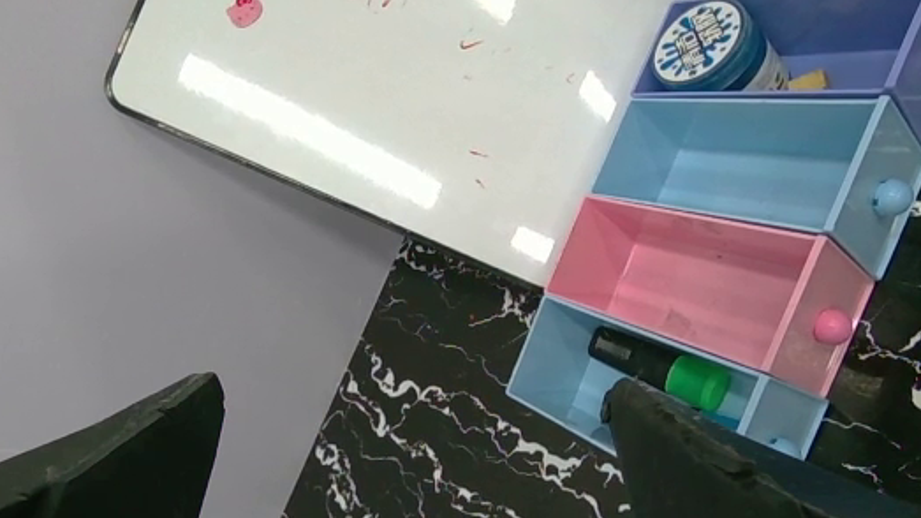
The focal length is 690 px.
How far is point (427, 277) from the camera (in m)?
0.702
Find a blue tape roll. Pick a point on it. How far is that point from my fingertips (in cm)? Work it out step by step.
Where the fingertips would meet: pixel (414, 391), depth ≈ 14.9 cm
Blue tape roll: pixel (705, 48), depth ≈ 43.4 cm
Ahead = object depth − fingertip depth = 43.4 − 14.9 = 28.5 cm
Right of the fingertips ≈ 18.1 cm
Down from the fingertips ≈ -18.1 cm
Straight-line distance = √(ahead² + right² + down²) = √(28.5² + 18.1² + (-18.1)²) = 38.3 cm
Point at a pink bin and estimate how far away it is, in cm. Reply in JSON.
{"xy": [685, 268], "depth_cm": 47.4}
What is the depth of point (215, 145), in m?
0.557
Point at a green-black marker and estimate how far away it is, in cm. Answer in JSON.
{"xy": [661, 365], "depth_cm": 44.7}
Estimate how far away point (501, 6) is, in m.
0.535
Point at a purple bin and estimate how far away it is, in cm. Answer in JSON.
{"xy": [877, 16], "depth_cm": 39.4}
